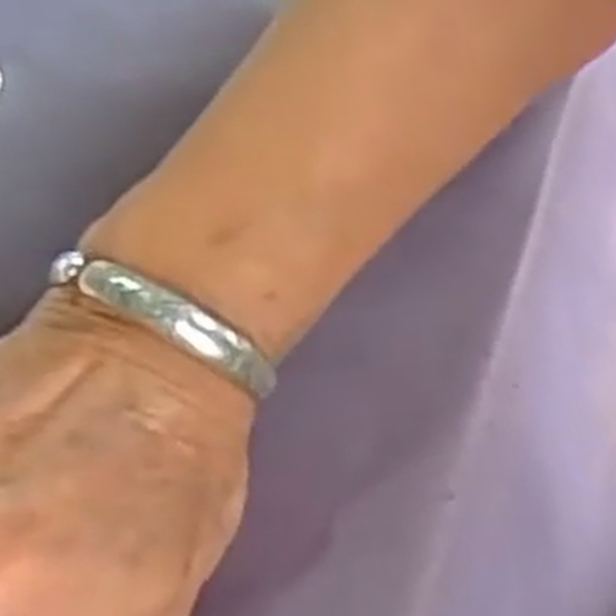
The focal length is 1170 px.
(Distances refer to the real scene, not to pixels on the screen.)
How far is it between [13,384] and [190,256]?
0.149 ft

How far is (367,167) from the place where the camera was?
10.68 inches

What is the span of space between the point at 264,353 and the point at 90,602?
2.66 inches

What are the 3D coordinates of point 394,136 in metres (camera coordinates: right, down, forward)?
(0.021, -0.041, 0.276)

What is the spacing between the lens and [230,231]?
0.264 metres

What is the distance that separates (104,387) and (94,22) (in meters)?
0.185

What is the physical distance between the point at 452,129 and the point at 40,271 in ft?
0.412

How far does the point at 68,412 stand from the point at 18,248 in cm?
11.1

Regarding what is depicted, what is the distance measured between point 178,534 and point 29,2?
0.231m

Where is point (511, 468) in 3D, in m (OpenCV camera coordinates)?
(0.051, 0.040, 0.295)

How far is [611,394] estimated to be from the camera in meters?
0.349

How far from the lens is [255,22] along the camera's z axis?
1.274ft

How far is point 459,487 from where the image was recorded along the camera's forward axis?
28.0cm

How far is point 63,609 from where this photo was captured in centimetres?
22.5

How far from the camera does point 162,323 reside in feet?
0.841

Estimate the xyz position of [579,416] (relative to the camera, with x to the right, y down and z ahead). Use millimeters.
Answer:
(78, 31, 334)

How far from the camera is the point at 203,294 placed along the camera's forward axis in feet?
0.867

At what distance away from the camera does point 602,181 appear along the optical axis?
0.357 metres
